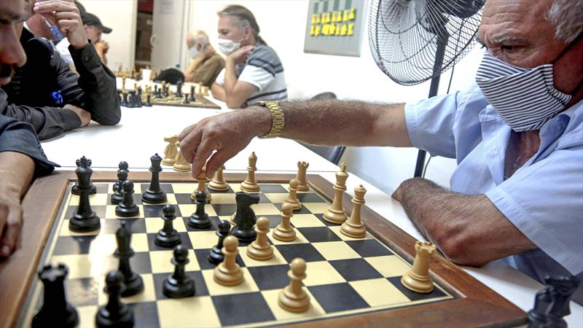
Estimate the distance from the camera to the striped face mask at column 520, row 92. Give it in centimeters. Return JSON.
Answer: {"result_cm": 100.8}
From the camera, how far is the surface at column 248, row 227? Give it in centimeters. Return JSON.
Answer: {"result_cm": 91.9}
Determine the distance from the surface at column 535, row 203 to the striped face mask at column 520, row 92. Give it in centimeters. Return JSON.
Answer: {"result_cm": 20.5}
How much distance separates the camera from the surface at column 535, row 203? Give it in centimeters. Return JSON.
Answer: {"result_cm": 88.8}
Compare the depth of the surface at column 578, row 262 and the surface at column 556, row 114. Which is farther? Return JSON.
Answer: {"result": "surface at column 556, row 114"}
